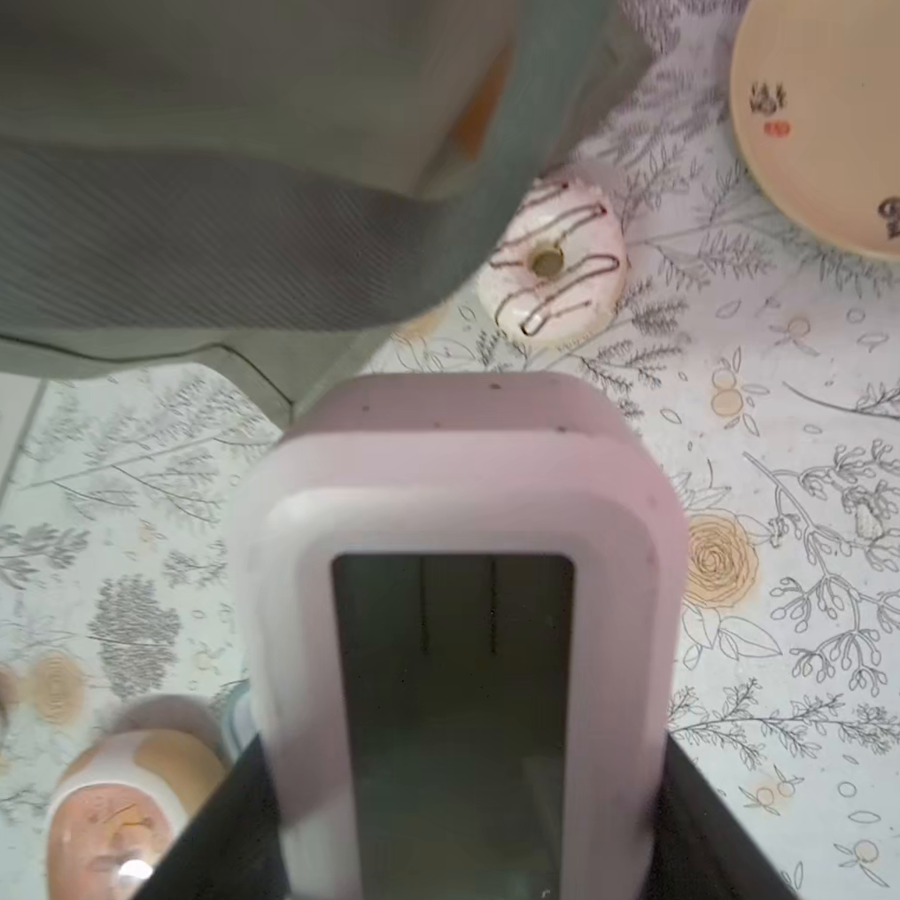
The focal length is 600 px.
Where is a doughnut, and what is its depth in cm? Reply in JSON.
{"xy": [555, 273], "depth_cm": 25.7}
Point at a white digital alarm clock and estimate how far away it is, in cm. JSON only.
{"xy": [461, 531], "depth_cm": 6.7}
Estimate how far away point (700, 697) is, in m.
0.263
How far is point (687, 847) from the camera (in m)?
0.073
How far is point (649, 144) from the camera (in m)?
0.281
